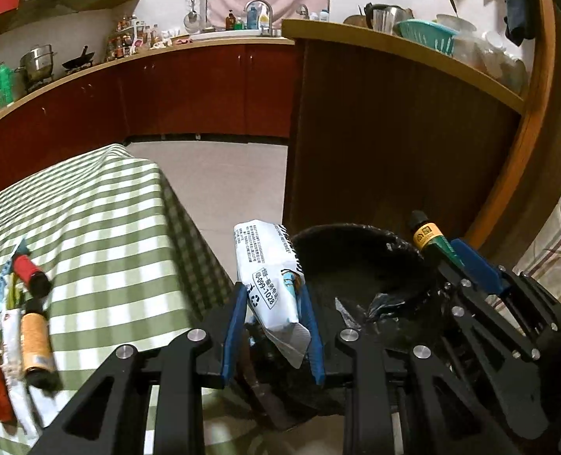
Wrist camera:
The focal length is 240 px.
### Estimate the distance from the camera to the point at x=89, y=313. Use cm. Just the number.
11.9

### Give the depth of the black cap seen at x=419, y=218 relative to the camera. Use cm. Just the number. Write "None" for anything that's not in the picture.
16.7

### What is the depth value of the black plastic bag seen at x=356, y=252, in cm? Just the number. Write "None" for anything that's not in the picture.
29.9

